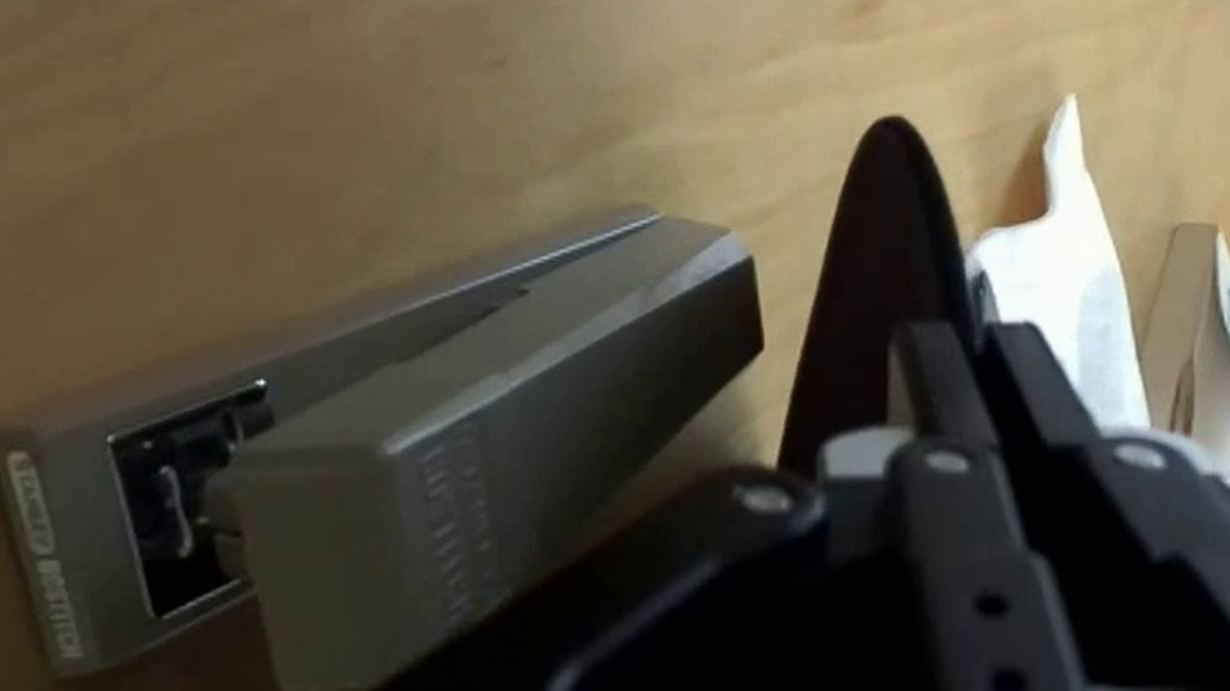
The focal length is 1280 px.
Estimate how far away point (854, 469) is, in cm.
13.7
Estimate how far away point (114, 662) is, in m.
0.192
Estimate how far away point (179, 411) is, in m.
0.199
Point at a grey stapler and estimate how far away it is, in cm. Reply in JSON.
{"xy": [343, 473], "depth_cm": 16.9}
